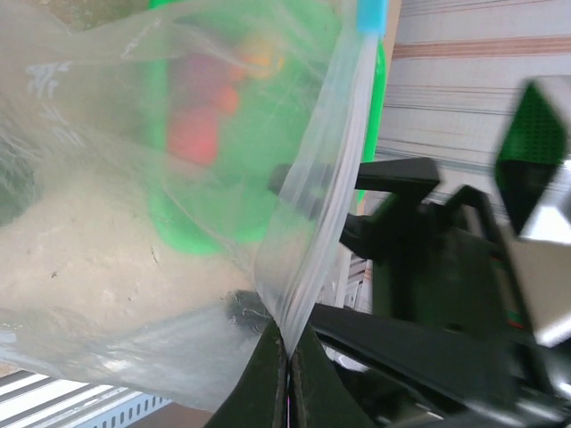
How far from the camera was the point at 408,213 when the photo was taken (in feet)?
0.562

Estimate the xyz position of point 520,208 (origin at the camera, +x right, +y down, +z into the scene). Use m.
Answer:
(0.076, -0.001, 0.110)

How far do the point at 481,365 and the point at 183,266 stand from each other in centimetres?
29.6

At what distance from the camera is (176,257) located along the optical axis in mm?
349

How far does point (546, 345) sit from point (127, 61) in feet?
1.121

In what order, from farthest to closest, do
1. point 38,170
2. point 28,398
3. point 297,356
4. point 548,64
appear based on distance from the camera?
1. point 548,64
2. point 28,398
3. point 38,170
4. point 297,356

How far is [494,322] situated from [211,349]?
0.313 m

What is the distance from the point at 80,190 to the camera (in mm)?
306

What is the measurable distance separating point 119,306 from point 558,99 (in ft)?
1.207

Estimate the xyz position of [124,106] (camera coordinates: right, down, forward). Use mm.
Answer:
(-140, -94, 308)

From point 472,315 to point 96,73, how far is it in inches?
12.83

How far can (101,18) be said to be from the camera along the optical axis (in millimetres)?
314

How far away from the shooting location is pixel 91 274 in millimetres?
328

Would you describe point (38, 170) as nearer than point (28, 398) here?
Yes

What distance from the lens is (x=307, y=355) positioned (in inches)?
2.89

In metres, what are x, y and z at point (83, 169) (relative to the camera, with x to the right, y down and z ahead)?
(-0.174, -0.037, 0.303)

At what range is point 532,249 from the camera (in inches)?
5.02

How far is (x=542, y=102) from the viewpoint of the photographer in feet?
0.326

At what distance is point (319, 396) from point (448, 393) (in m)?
0.064

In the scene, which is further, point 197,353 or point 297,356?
point 197,353

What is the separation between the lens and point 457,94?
2.294ft

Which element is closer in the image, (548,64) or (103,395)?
(103,395)

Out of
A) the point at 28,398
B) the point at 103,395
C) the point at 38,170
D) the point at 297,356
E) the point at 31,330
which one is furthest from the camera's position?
the point at 103,395
